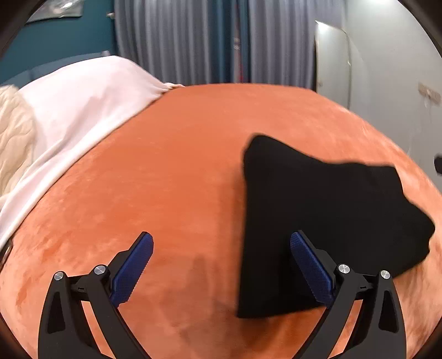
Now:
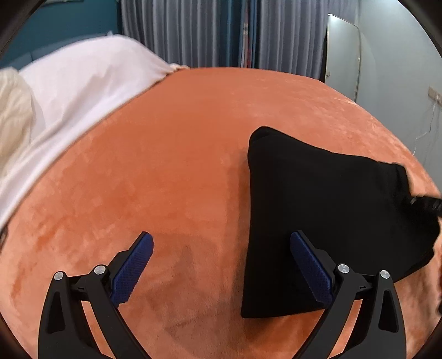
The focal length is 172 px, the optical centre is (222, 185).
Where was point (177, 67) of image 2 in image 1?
[172, 85]
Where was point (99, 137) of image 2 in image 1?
[99, 157]
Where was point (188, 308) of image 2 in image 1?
[184, 311]
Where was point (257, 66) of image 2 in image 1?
[250, 80]
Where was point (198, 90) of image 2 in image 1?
[192, 108]
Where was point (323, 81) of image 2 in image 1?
[315, 90]
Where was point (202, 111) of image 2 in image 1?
[196, 130]
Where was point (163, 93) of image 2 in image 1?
[159, 113]
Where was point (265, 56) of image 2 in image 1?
[257, 69]
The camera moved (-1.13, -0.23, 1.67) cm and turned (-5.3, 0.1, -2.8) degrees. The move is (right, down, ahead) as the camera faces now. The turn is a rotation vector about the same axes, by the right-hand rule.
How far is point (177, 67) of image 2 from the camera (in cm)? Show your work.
Same point in image 1: (172, 85)
Lens distortion: too large to triangulate
Estimated depth ≈ 113.5 cm
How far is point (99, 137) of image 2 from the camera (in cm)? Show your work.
Same point in image 1: (99, 157)
Lens distortion: too large to triangulate
Estimated depth ≈ 34.8 cm
